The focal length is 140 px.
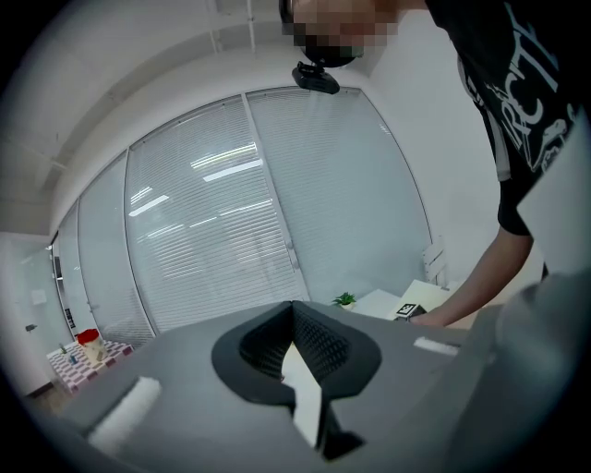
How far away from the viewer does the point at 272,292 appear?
707mm

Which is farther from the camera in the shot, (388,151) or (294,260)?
(388,151)

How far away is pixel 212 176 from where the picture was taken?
2.285 ft

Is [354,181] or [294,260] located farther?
[354,181]

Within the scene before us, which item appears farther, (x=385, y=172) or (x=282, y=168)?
(x=385, y=172)

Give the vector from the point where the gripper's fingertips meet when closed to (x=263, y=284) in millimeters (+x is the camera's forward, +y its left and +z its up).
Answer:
(593, 174, -200)

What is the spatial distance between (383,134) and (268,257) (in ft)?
4.201

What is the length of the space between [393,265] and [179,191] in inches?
55.82

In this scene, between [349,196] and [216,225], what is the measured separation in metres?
0.781

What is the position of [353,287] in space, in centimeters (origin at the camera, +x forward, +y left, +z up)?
(77.1, -34.8, -31.0)

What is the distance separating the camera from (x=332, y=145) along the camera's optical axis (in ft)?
2.655

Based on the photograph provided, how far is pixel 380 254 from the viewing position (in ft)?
2.616

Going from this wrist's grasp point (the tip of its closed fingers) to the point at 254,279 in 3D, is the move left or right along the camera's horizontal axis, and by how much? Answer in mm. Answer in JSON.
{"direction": "left", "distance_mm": 222}

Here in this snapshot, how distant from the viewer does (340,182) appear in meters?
0.797

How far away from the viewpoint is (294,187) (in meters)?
0.765

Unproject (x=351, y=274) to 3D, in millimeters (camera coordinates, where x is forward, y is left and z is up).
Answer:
(774, -332, -229)

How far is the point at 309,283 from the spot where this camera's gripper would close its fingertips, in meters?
0.675

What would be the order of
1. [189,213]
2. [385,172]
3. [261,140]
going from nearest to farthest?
[189,213] → [261,140] → [385,172]

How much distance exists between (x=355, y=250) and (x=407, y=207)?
1.828ft

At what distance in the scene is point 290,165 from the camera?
2.527 ft

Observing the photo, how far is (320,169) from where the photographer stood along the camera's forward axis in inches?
31.07

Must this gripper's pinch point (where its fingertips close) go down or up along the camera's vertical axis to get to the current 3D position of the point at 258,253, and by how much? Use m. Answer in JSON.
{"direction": "down", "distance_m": 0.037}

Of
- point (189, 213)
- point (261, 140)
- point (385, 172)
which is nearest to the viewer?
point (189, 213)

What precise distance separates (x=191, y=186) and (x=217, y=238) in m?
0.358

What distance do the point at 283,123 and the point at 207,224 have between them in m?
0.807

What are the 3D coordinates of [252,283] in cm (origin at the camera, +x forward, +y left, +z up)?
(69.6, 22.4, -24.8)

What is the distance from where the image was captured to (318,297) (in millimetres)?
749
